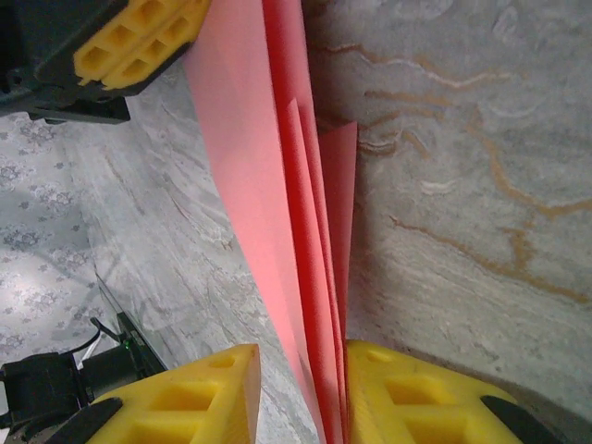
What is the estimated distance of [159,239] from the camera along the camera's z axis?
27.1 cm

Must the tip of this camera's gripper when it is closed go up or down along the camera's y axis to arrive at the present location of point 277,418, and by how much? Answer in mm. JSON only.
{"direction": "down", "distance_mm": 64}

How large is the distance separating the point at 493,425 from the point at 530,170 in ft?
0.143

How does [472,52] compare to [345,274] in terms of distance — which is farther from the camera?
[345,274]

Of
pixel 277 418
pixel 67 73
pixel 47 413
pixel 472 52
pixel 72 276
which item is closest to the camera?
pixel 472 52

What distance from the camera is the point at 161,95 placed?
0.197 meters

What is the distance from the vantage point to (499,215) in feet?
0.232

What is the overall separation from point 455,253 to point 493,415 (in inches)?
1.31

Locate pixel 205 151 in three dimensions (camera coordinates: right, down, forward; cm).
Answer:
(-4.3, -3.4, 17.0)

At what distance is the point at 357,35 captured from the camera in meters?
0.087

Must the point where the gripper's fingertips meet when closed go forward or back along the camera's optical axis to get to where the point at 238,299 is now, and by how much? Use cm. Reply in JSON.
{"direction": "forward", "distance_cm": 8.9}

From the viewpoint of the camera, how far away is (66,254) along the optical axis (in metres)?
0.658

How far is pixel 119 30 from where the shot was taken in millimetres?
115

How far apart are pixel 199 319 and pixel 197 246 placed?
60 mm

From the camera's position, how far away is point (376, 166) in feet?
0.302

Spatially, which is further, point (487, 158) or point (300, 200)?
point (300, 200)

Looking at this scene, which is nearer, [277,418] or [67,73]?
[67,73]

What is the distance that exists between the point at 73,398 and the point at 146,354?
0.080m

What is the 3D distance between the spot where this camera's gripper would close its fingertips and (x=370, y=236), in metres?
0.037

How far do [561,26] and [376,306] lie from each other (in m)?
0.076

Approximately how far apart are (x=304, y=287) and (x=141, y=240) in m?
0.267

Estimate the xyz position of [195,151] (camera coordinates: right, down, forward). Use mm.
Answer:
(-50, -35, 179)

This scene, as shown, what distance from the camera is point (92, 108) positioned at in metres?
0.157

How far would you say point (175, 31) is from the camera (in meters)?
0.132

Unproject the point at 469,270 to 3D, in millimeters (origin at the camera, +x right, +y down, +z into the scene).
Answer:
(38, 11, 79)

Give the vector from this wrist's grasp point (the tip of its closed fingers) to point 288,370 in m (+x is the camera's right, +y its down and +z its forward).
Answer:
(-0.005, 0.030, 0.065)

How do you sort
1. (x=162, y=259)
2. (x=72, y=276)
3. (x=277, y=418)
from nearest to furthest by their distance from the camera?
(x=277, y=418) → (x=162, y=259) → (x=72, y=276)
